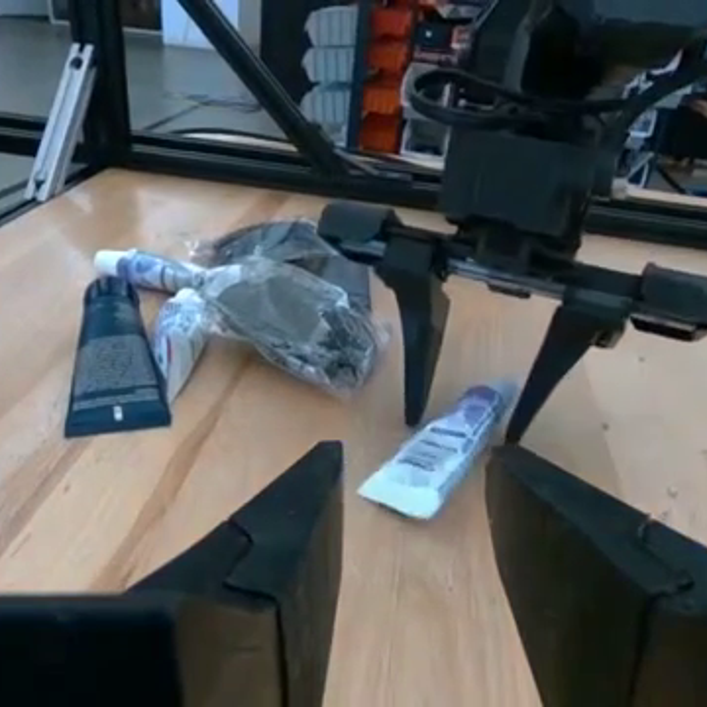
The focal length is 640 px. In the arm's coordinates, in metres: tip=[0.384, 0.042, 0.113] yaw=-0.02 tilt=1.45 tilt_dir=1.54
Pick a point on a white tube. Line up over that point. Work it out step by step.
White tube: at (415, 482)
Spot straight below the gripper: below the picture
Offset right in the picture ≈ 0.023 m
Offset up in the picture ≈ 0.121 m
Picture right, in the arm's axes = (cos(yaw), sin(yaw)) = (cos(-0.02), sin(-0.02)) = (1.000, -0.020)
Picture up, in the arm's axes = (-sin(yaw), cos(yaw)) = (0.020, 1.000)
Move = offset right × picture right + offset up × picture up = 0.023 × (1.000, -0.020) + 0.121 × (0.020, 1.000) = (0.025, 0.121) m
Goal = tip + move = (0.384, 0.042) + (0.025, 0.121) = (0.409, 0.163) m
Distance to move = √(0.025² + 0.121²) = 0.124 m
Already lined up (within 0.02 m)? 0.124 ≥ 0.02, so no
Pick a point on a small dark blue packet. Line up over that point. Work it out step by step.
Small dark blue packet: at (118, 403)
Spot straight below the gripper: below the picture
Offset right in the picture ≈ -0.109 m
Offset up in the picture ≈ 0.161 m
Picture right, in the arm's axes = (cos(yaw), sin(yaw)) = (cos(-0.02), sin(-0.02)) = (1.000, -0.020)
Picture up, in the arm's axes = (-sin(yaw), cos(yaw)) = (0.020, 1.000)
Move = offset right × picture right + offset up × picture up = -0.109 × (1.000, -0.020) + 0.161 × (0.020, 1.000) = (-0.106, 0.163) m
Goal = tip + move = (0.384, 0.042) + (-0.106, 0.163) = (0.278, 0.205) m
Distance to move = √((-0.106)² + 0.163²) = 0.194 m
Already lined up (within 0.02 m)? 0.194 ≥ 0.02, so no
